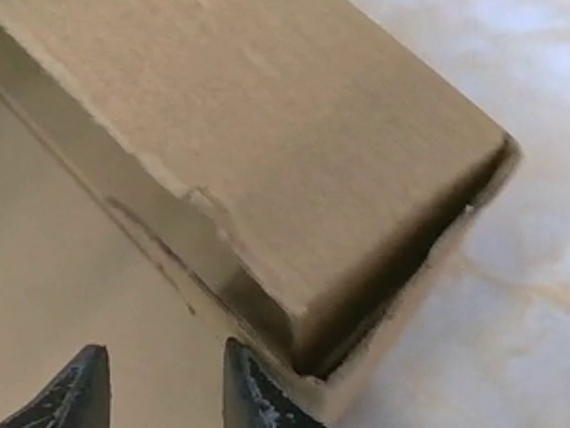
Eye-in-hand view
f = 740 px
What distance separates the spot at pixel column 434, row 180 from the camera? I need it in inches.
About 4.9 inches.
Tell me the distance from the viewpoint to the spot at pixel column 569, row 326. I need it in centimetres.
About 22.3 centimetres.
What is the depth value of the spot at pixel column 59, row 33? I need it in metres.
About 0.130 metres.
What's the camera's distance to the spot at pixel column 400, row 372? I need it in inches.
About 8.9 inches.
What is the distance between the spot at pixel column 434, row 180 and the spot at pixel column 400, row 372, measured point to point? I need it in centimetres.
About 11.4 centimetres.
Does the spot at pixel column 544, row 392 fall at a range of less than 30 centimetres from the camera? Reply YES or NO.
YES.
